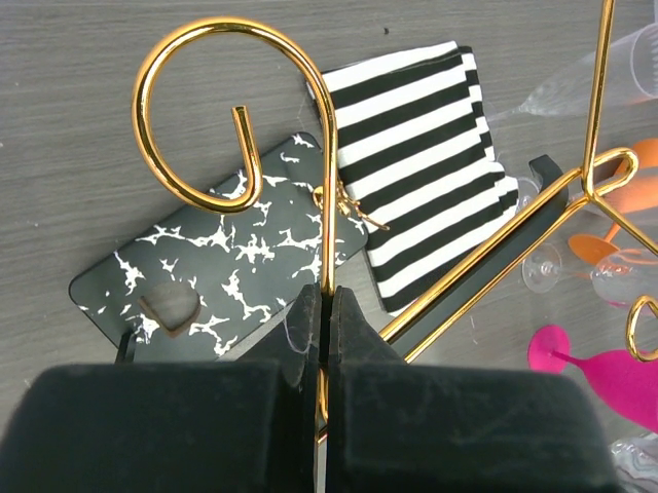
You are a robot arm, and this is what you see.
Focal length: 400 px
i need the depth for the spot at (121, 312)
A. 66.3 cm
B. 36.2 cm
B

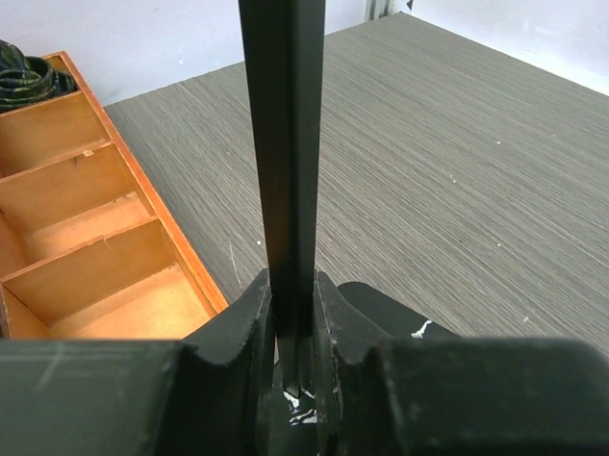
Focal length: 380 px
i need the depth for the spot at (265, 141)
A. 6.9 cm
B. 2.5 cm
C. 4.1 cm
A

